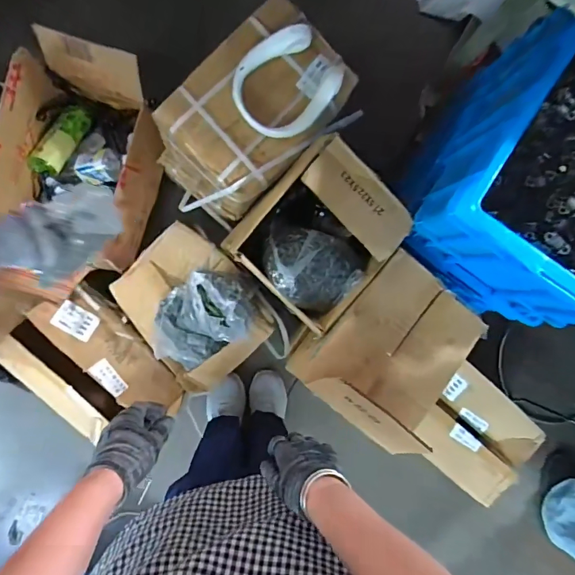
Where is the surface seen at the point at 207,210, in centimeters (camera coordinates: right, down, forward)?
(-16.9, -16.3, 91.0)

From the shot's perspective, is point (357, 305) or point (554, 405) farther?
point (554, 405)

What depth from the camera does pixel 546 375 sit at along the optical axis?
1235 millimetres

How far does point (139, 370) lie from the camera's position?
0.921 metres

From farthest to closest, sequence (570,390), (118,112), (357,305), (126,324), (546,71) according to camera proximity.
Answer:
(570,390) → (118,112) → (126,324) → (357,305) → (546,71)

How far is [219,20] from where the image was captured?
0.958 metres

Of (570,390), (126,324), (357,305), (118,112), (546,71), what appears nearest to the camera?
(546,71)

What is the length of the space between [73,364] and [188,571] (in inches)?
21.26

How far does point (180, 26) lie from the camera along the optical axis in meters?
0.937

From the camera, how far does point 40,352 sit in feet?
2.807

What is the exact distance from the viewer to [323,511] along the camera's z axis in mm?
448

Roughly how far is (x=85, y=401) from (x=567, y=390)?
1263 mm

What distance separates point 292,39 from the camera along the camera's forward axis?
0.770m

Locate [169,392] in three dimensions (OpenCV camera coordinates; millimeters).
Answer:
(-263, 234, 955)

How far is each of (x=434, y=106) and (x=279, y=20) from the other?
0.542 m

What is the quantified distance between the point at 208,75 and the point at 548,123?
58.1 centimetres

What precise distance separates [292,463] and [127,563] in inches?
9.38

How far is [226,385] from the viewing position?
1.105 meters

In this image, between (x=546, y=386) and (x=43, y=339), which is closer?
(x=43, y=339)

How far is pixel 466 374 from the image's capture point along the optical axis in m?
1.011

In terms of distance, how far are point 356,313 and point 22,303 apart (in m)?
0.650

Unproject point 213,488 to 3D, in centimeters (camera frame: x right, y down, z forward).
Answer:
(-11.1, 30.3, 64.7)

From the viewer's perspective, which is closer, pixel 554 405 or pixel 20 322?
pixel 20 322
